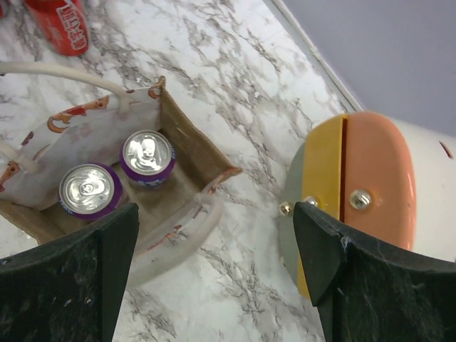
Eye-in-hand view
How far away along the pointing direction is the canvas bag at pixel (89,132) from the gripper fingertips?
0.157 meters

How far apart sideways are the gripper tips and the purple can at pixel (147,154), and in what direction?
left: 0.084 meters

How much farther forward along the gripper's pointing direction is the red can at pixel (59,18) than the fingertips?
0.295 meters

I need to line up with the red can at pixel (59,18). How far sideways?
left: 0.203 meters

Horizontally speaking, is the canvas bag at pixel (89,132) right of the tool tip?
no

Along the direction of approach, how far does the purple can at pixel (147,154) lie ahead of the tips?
0.140 meters

